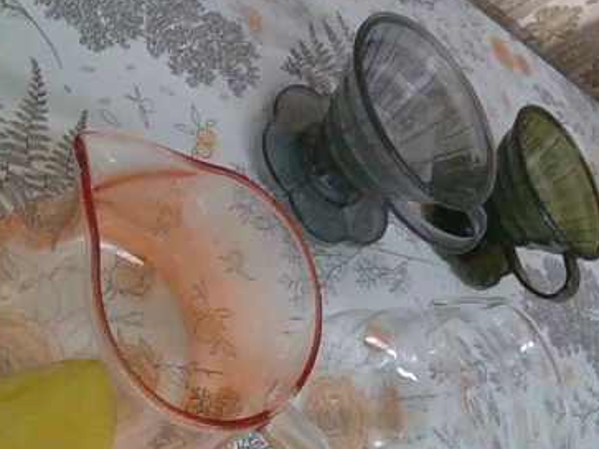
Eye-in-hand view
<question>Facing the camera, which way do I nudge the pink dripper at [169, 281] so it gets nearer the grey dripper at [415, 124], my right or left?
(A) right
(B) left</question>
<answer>(B)</answer>
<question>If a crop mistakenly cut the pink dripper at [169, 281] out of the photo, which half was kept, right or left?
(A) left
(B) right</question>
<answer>(B)</answer>
